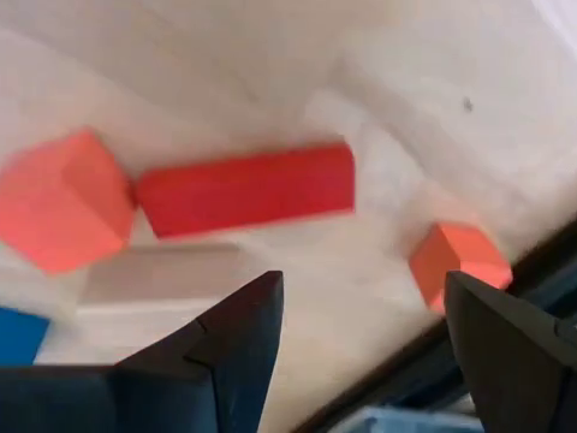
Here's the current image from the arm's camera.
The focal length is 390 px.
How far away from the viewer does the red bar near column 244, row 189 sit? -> About 14.1 centimeters from the camera.
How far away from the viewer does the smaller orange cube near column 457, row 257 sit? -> About 17.2 centimeters from the camera.
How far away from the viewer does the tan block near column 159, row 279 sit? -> About 15.8 centimeters from the camera.
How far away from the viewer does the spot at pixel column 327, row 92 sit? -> About 13.6 centimeters from the camera.
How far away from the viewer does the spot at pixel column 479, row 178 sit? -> About 17.1 centimeters from the camera.
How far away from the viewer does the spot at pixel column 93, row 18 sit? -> About 11.4 centimeters from the camera.
